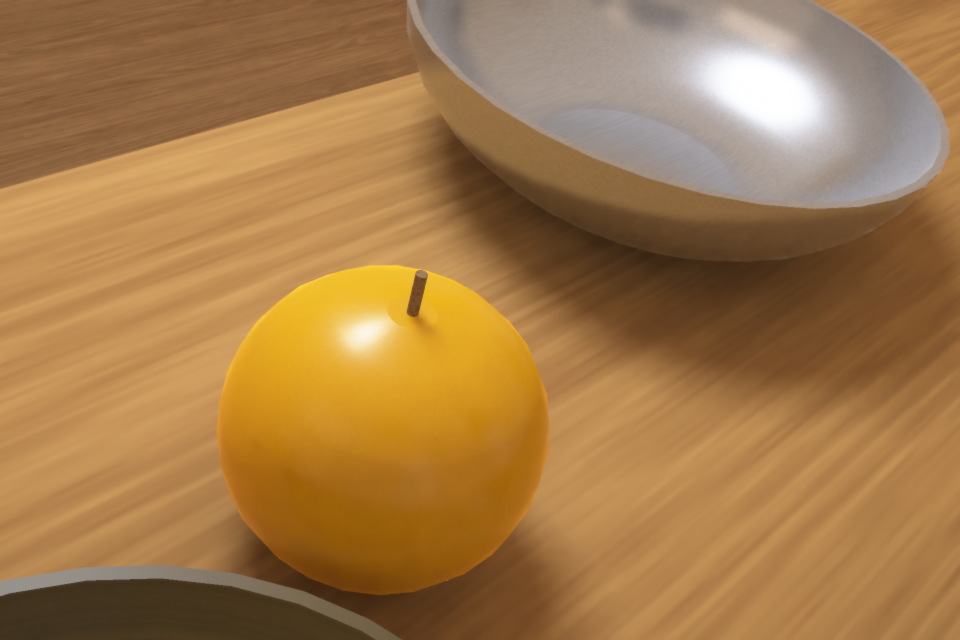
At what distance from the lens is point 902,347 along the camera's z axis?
37.3 cm

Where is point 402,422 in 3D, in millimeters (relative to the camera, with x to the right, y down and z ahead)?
(-15, 20, 211)

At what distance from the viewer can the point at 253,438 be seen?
0.218m

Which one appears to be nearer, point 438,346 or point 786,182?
point 438,346

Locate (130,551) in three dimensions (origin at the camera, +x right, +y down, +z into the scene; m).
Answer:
(-0.078, 0.051, 0.246)

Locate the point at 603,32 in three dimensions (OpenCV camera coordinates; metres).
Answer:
(0.052, -0.121, 0.467)

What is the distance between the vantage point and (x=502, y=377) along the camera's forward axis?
8.82 inches

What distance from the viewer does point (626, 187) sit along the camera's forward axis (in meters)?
0.318

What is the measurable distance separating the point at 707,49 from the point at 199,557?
31.9 cm

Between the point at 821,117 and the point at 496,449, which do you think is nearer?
the point at 496,449

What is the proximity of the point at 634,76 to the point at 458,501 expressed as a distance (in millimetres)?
293

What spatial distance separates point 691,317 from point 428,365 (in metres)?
0.164

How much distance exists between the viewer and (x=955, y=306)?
15.77 inches

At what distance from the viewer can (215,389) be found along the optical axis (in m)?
0.289

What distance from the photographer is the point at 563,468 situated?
29.5 centimetres

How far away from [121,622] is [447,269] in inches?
6.78

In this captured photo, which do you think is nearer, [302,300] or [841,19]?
[302,300]

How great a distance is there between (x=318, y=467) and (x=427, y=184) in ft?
0.623

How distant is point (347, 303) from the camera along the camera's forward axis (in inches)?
8.86

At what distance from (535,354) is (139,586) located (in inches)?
6.00

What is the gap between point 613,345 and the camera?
0.340m
